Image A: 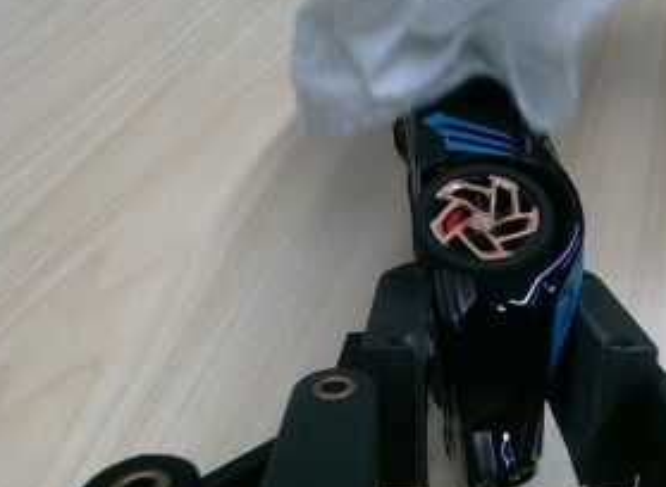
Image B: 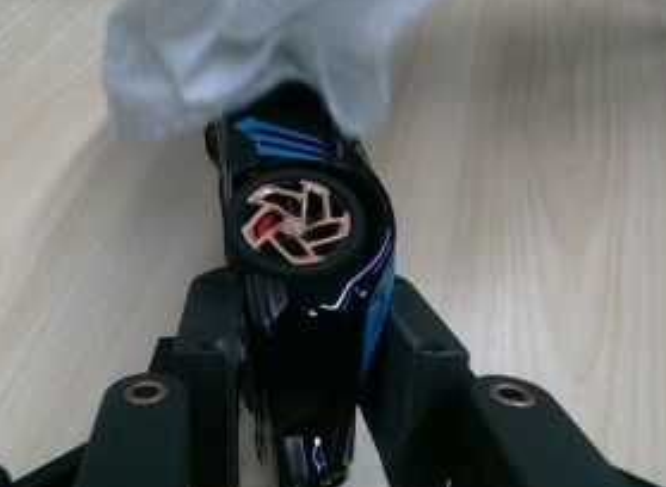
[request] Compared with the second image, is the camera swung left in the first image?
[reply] yes
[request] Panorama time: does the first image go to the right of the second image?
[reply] no
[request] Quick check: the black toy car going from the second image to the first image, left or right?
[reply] right
